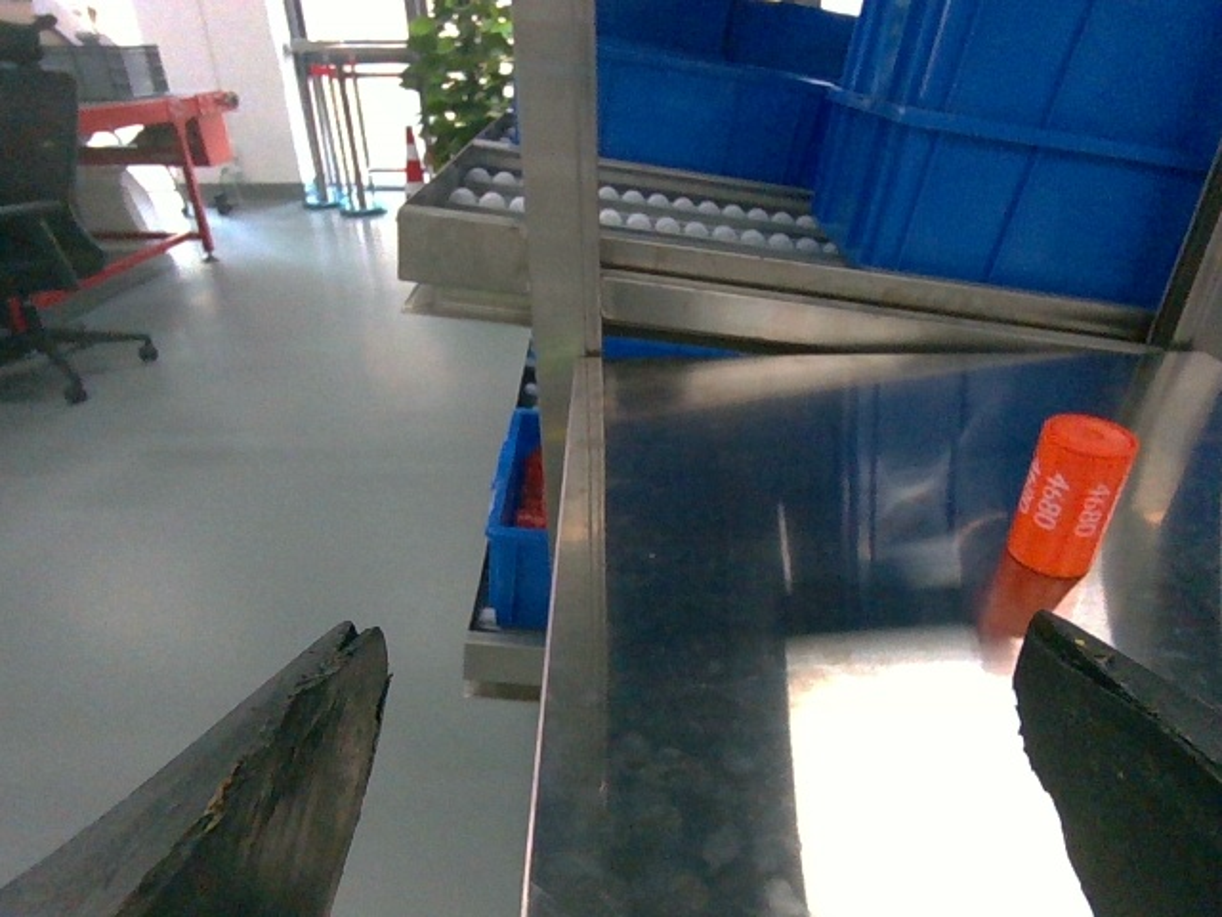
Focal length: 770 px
> The round orange capacitor at 1083,453, length end to end?
A) 155 mm B) 33 mm C) 93 mm D) 55 mm
C)
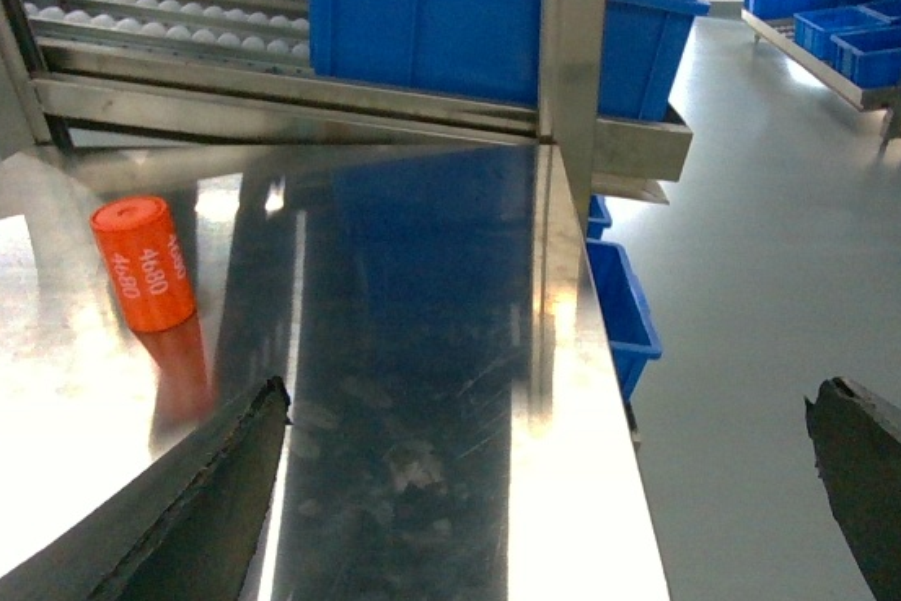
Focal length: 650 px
> The orange rounded bar at 136,235, length end to end?
A) 51 mm B) 91 mm
B)
